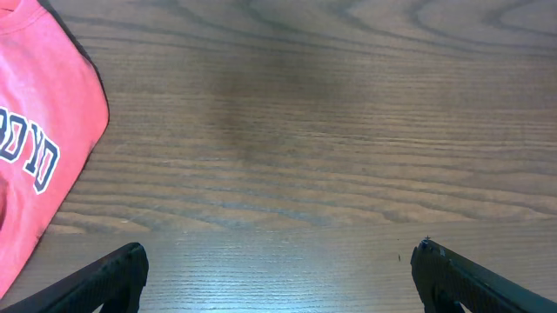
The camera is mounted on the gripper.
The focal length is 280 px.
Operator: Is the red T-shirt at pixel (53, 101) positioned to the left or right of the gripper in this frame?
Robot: Left.
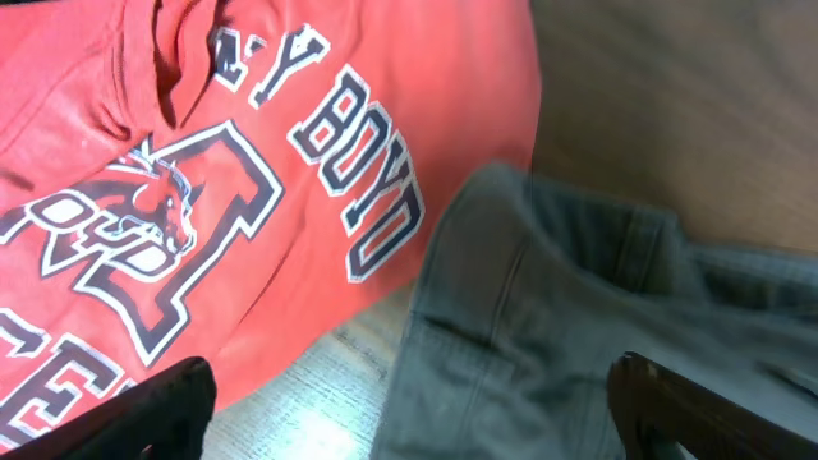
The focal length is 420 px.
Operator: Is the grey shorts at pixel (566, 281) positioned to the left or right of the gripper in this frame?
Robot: Right.
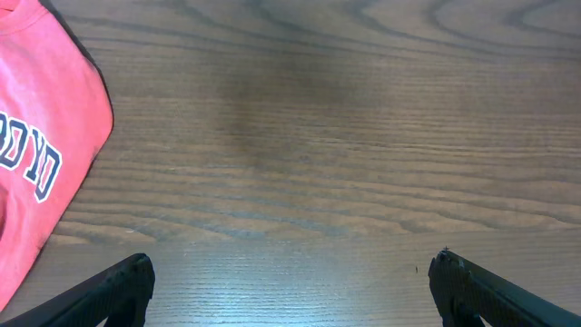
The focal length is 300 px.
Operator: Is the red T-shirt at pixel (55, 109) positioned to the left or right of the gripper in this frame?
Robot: Left.
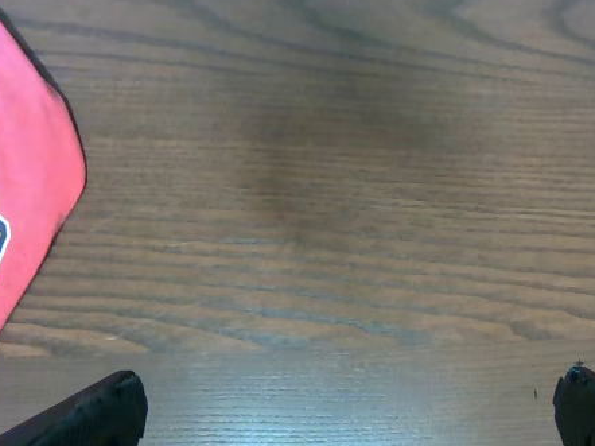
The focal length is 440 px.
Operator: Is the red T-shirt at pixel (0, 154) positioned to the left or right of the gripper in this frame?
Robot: Left.
